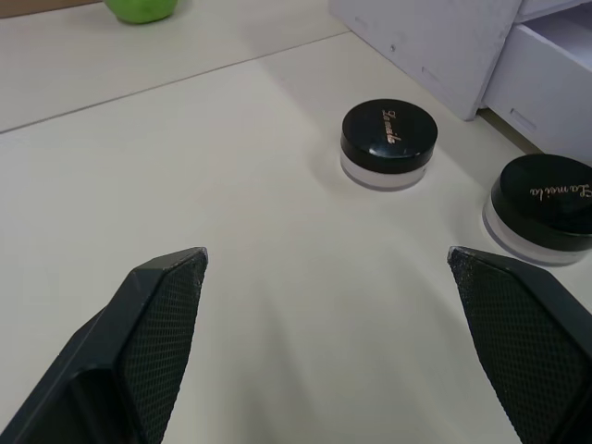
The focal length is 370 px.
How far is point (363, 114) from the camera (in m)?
0.21
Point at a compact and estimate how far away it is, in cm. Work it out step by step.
Location: (389, 136)
Edges: (341, 144), (434, 144)
Size in pixels = 434 − 341 = 93 px
Physical size ≈ 5.0 cm
Distance from the camera = focal length × physical size / size in pixels = 370 × 5.0 / 93 = 19.9 cm
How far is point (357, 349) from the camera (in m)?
0.15
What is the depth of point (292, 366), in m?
0.15
